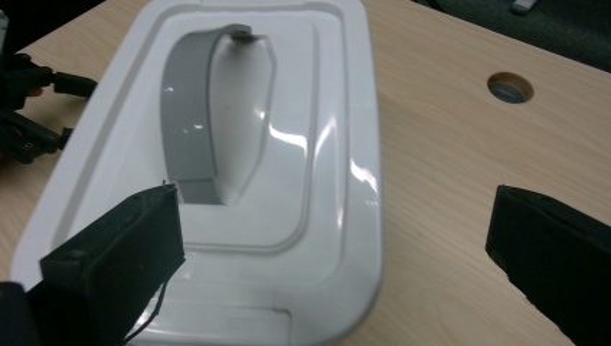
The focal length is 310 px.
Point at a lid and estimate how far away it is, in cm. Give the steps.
Location: (317, 144)
Opposite edges: (52, 173), (379, 173)
Apparent size = 379 - 52 = 327 px
True size ≈ 17.2 cm
Depth = focal length * true size / apparent size = 310 * 17.2 / 327 = 16.3 cm
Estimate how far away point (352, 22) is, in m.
0.211
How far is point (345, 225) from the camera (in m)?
0.139
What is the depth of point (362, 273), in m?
0.128
